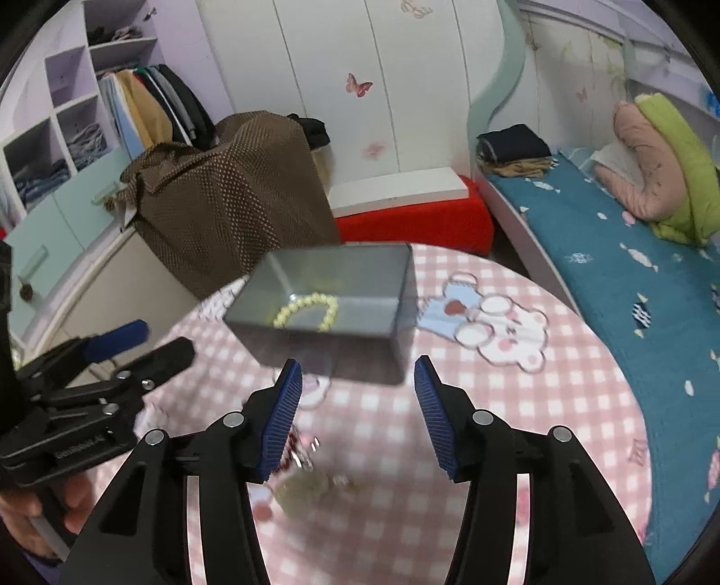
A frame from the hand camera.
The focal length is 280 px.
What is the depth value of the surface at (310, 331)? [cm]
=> Roughly 18.2 cm.
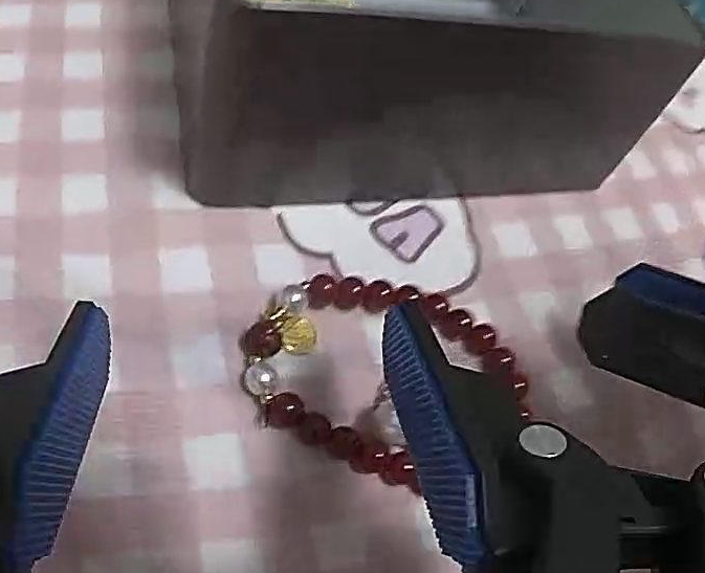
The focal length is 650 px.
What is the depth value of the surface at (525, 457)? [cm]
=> Roughly 8.4 cm.
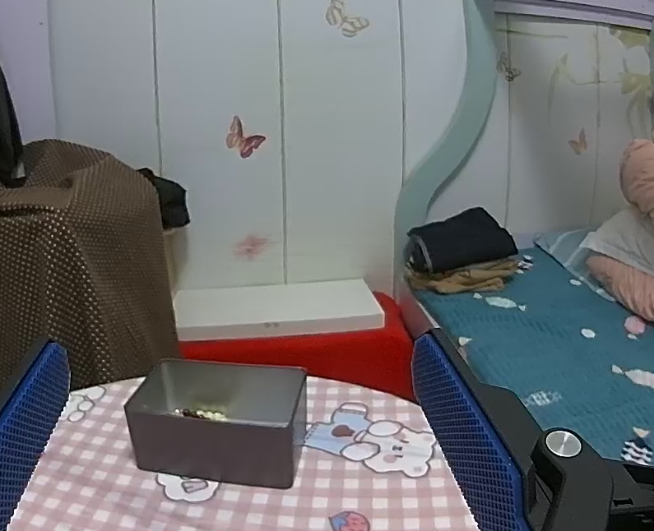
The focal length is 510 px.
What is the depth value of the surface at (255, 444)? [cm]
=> Roughly 39.2 cm.
